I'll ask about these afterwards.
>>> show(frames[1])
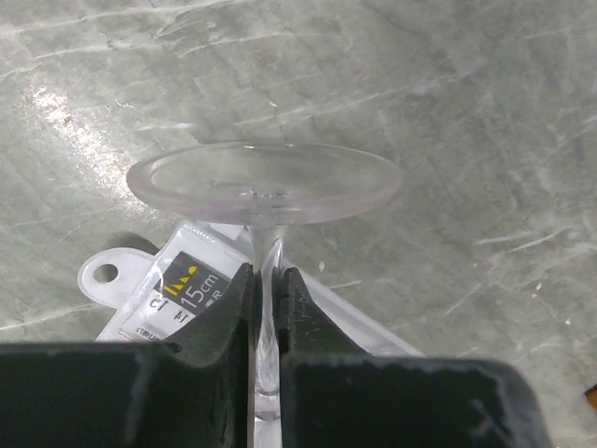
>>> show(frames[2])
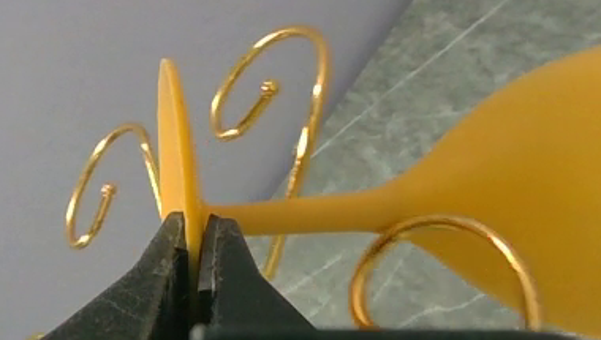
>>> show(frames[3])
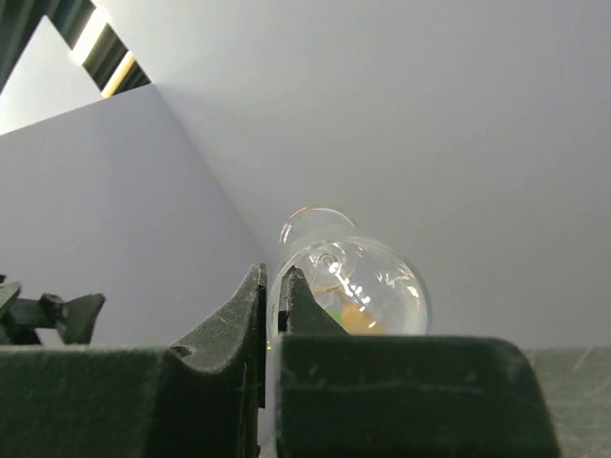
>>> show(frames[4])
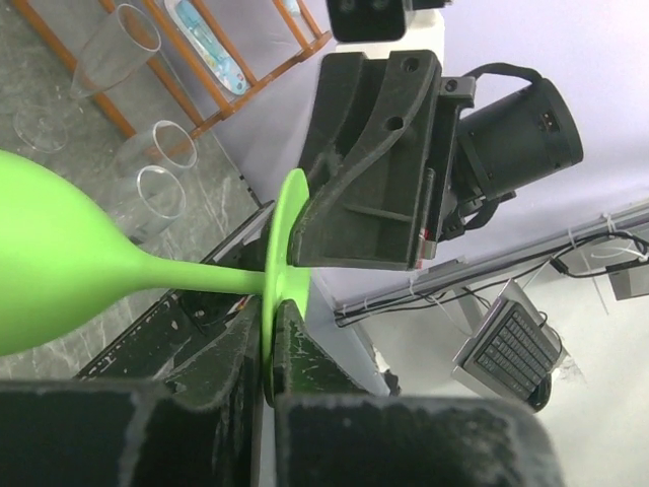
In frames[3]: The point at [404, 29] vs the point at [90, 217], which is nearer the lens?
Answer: The point at [404, 29], by the look of it.
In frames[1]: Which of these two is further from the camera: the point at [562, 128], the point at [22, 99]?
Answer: The farther one is the point at [562, 128].
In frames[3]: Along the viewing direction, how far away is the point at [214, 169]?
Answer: Roughly 107.0 cm from the viewpoint.
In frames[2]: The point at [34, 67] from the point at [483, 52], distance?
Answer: I get 39.5 cm.
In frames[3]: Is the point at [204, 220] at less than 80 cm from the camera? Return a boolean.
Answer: false
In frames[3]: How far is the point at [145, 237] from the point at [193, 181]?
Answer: About 19.4 cm, straight-line.
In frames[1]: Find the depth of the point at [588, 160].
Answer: 15.7 cm from the camera.
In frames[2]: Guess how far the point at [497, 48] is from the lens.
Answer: About 60.1 cm from the camera.
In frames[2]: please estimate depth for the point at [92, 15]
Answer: The camera is 58.6 cm from the point at [92, 15].
